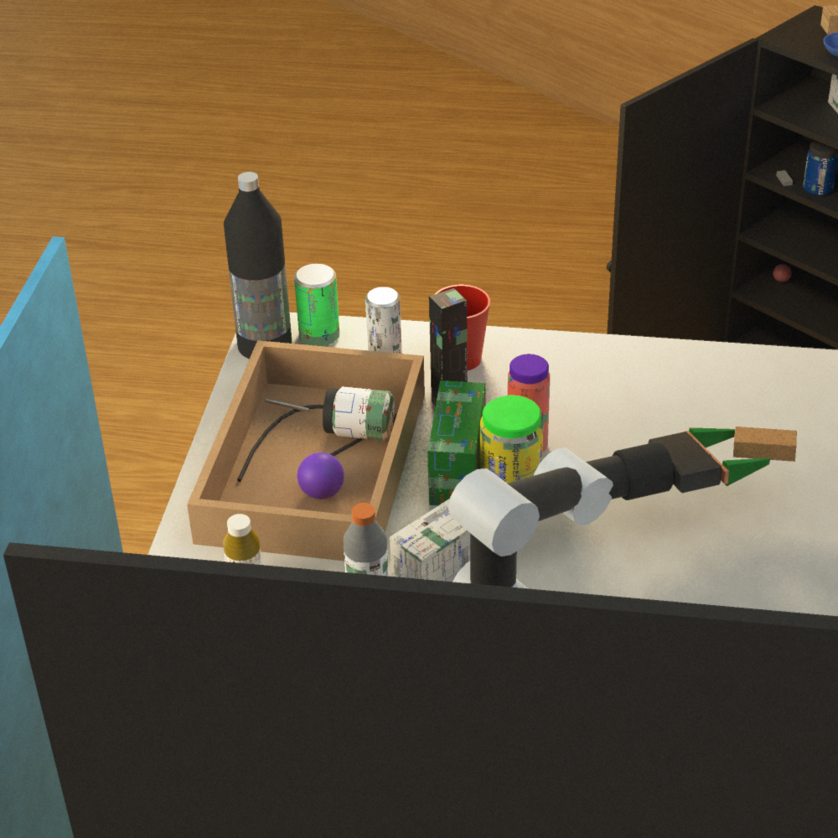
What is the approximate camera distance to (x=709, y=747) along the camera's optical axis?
5.991 ft

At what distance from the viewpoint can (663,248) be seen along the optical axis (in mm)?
3756

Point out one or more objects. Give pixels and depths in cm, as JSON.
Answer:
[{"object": "can", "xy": [317, 305], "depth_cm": 261.3}, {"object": "jar", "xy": [511, 437], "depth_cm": 227.4}]

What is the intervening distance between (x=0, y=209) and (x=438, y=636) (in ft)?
10.913

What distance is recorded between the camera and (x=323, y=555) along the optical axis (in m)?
2.286

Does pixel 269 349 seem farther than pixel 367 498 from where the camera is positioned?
Yes

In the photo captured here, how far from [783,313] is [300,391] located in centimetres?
175.7

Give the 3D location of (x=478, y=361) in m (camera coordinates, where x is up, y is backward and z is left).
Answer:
(0.090, -2.614, -0.093)

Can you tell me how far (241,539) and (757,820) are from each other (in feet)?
2.436

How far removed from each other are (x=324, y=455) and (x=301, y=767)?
21.20 inches

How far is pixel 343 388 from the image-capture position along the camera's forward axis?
245.7cm

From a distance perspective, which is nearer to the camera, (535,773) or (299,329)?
(535,773)

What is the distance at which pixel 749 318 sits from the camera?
4.173 metres

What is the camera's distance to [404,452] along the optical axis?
242.7cm

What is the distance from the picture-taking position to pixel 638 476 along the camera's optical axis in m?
2.234

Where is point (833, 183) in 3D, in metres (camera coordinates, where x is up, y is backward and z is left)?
(0.530, -3.740, -0.931)

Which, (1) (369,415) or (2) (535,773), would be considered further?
(1) (369,415)

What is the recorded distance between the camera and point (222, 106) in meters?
5.207
